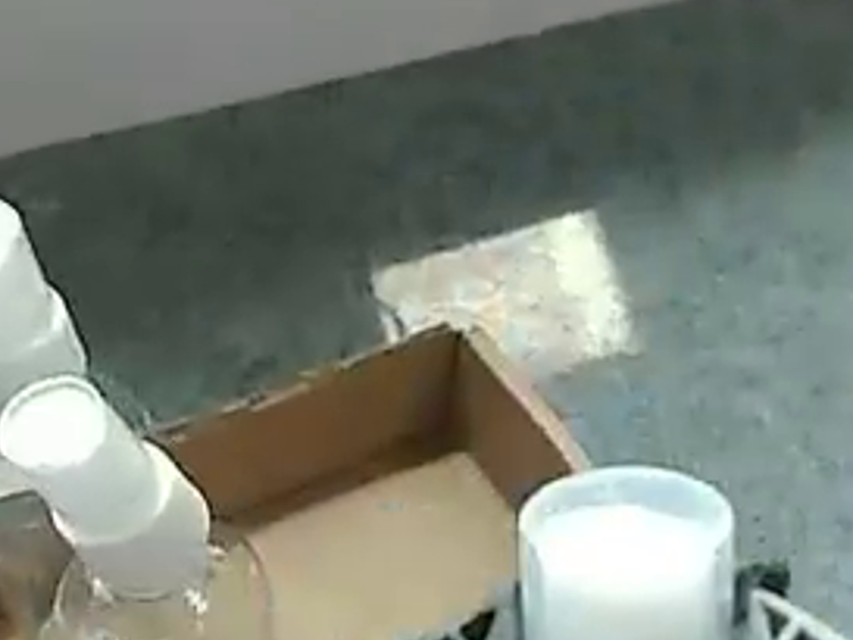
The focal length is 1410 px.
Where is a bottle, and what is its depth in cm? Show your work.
Pixel: (157, 632)
Opposite edges: (42, 636), (238, 540)
Size in pixels = √((238 − 42)² + (636 − 540)²) = 218 px
Actual size ≈ 4.1 cm
Depth = focal length × actual size ÷ size in pixels = 1410 × 4.1 ÷ 218 = 26.5 cm
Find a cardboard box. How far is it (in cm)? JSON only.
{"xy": [379, 479], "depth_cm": 39.8}
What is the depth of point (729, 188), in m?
0.499
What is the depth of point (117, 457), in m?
0.228
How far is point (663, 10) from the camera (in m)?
0.567
